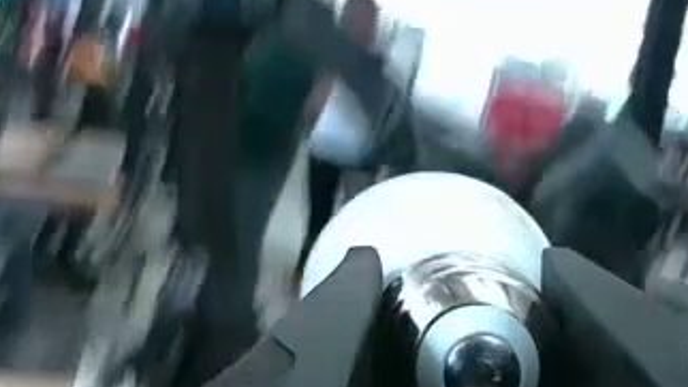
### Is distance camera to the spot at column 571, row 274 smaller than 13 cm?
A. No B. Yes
B. Yes

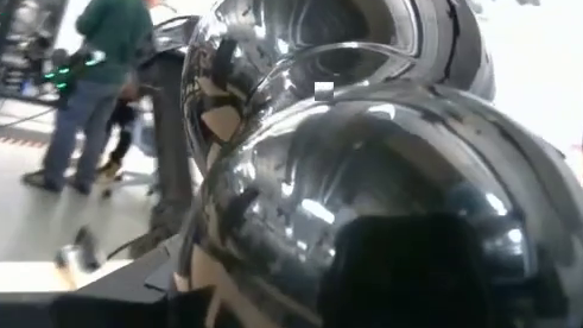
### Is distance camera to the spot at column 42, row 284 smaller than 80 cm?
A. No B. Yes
B. Yes

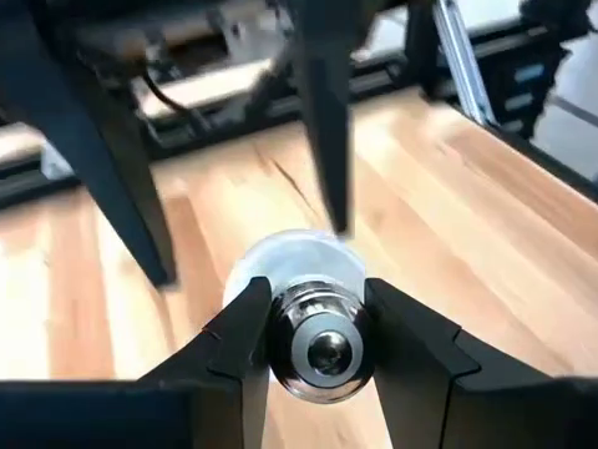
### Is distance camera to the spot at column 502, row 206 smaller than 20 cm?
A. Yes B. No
B. No

